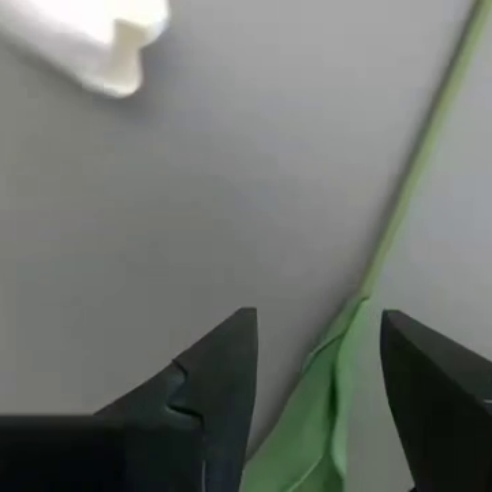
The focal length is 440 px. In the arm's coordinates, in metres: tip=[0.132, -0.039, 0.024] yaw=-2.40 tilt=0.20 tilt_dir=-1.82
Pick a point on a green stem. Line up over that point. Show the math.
Green stem: at (422, 152)
Spot straight below the gripper: (298, 282)
Offset right in the image ≈ 0.039 m
Offset up in the image ≈ 0.040 m
Image right, in the arm's axes = (cos(yaw), sin(yaw)) = (cos(-2.40), sin(-2.40)) = (-0.737, -0.675)
Image up, in the arm's axes = (-sin(yaw), cos(yaw)) = (0.675, -0.737)
Move = offset right × image right + offset up × image up = 0.039 × (-0.737, -0.675) + 0.040 × (0.675, -0.737) = (-0.002, -0.056) m
Target = tip + move = (0.132, -0.039) + (-0.002, -0.056) = (0.130, -0.095) m
Distance to move = √((-0.002)² + (-0.056)²) = 0.056 m
Lined up already (within 0.02 m)? 0.056 ≥ 0.02, so no
